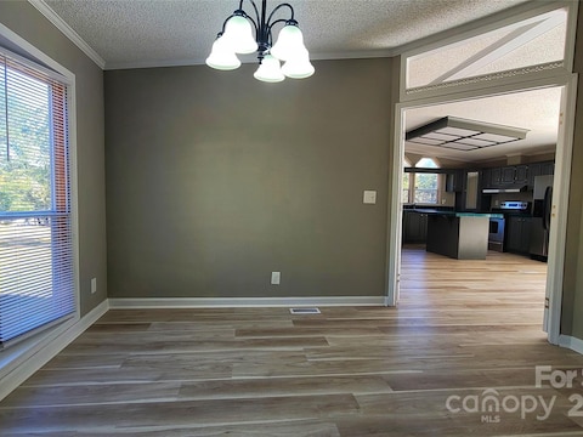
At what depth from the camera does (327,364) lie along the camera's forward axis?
207cm

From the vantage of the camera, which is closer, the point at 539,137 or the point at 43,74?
the point at 43,74

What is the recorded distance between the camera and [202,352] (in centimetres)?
215

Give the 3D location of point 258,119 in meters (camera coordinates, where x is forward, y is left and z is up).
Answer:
(2.97, 0.34, 0.97)

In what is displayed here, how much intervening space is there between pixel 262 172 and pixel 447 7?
1.93 meters

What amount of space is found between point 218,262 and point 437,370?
205cm

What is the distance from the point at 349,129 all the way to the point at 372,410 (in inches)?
93.7

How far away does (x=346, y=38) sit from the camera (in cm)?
266

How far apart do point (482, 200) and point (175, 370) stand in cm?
881

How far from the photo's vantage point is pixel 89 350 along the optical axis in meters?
2.13

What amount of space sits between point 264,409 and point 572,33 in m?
3.21

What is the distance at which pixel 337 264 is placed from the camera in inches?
125

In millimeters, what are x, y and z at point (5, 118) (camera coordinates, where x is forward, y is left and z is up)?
(1702, 1703, 596)

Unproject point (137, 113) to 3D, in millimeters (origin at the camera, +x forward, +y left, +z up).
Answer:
(2847, 1490, 1014)

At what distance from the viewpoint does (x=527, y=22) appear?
240cm

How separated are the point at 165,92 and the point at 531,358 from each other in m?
3.69

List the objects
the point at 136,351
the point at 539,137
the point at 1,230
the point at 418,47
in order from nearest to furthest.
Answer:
1. the point at 1,230
2. the point at 136,351
3. the point at 418,47
4. the point at 539,137

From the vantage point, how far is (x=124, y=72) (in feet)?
9.27

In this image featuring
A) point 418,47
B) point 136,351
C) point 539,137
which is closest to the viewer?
point 136,351

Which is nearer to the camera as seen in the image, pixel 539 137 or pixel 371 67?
pixel 371 67

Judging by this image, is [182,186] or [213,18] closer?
[213,18]

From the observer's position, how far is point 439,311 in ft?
10.3

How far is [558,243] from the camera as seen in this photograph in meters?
2.43
